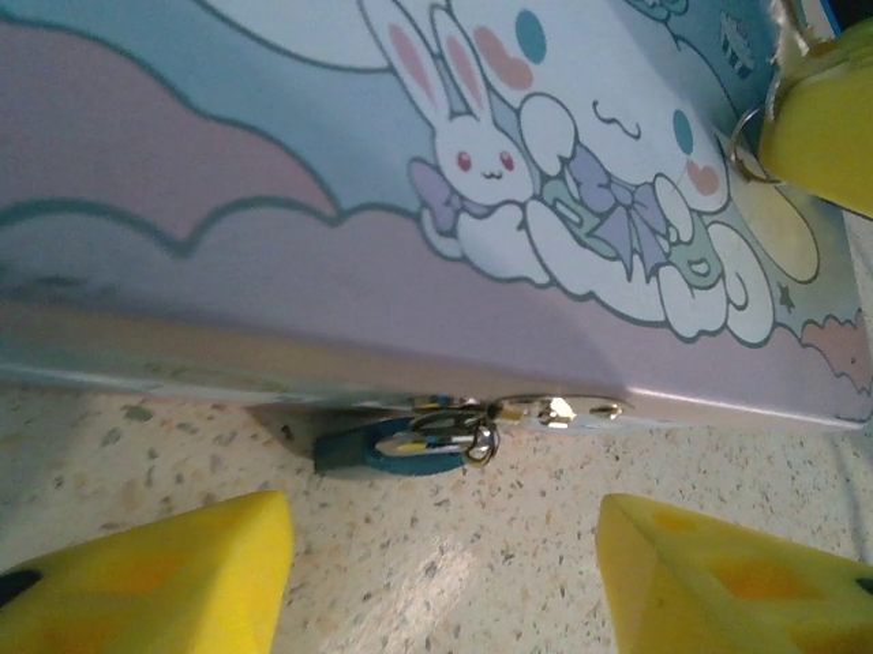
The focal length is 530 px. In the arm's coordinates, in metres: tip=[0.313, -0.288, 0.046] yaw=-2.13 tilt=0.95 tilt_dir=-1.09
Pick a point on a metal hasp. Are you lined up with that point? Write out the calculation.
Metal hasp: pixel (554, 409)
Where the gripper would land, going straight down: (357, 514)
Offset right in the image ≈ -0.004 m
Offset up in the image ≈ 0.015 m
Image right, in the arm's axes = (cos(yaw), sin(yaw)) = (cos(-2.13), sin(-2.13)) = (-0.531, -0.848)
Image up, in the arm's axes = (-sin(yaw), cos(yaw)) = (0.848, -0.531)
Move = offset right × image right + offset up × image up = -0.004 × (-0.531, -0.848) + 0.015 × (0.848, -0.531) = (0.015, -0.005) m
New position = tip + move = (0.313, -0.288) + (0.015, -0.005) = (0.328, -0.293) m
Length of the move = √(0.015² + (-0.005)²) = 0.016 m
Lined up (within 0.02 m)? 0.016 < 0.02, so yes
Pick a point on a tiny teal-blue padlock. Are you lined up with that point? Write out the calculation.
Tiny teal-blue padlock: pixel (389, 447)
Where the gripper would land, going straight down: (357, 514)
Offset right in the image ≈ -0.008 m, after correcting for the viewing angle (in raw pixels, the point is right of the landing spot)
Offset up in the image ≈ 0.013 m
Image right, in the arm's axes = (cos(yaw), sin(yaw)) = (cos(-2.13), sin(-2.13)) = (-0.531, -0.848)
Image up, in the arm's axes = (-sin(yaw), cos(yaw)) = (0.848, -0.531)
Move = offset right × image right + offset up × image up = -0.008 × (-0.531, -0.848) + 0.013 × (0.848, -0.531) = (0.015, 0.000) m
New position = tip + move = (0.313, -0.288) + (0.015, 0.000) = (0.328, -0.288) m
Length of the move = √(0.015² + 0.000²) = 0.015 m
Lined up (within 0.02 m)? 0.015 < 0.02, so yes
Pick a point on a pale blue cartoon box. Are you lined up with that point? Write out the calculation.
Pale blue cartoon box: pixel (273, 179)
Where the gripper would land, going straight down: (357, 514)
Offset right in the image ≈ -0.047 m
Offset up in the image ≈ 0.031 m
Image right, in the arm's axes = (cos(yaw), sin(yaw)) = (cos(-2.13), sin(-2.13)) = (-0.531, -0.848)
Image up, in the arm's axes = (-sin(yaw), cos(yaw)) = (0.848, -0.531)
Move = offset right × image right + offset up × image up = -0.047 × (-0.531, -0.848) + 0.031 × (0.848, -0.531) = (0.051, 0.023) m
New position = tip + move = (0.313, -0.288) + (0.051, 0.023) = (0.364, -0.265) m
Length of the move = √(0.051² + 0.023²) = 0.056 m
Lined up (within 0.02 m)? 0.056 ≥ 0.02, so no
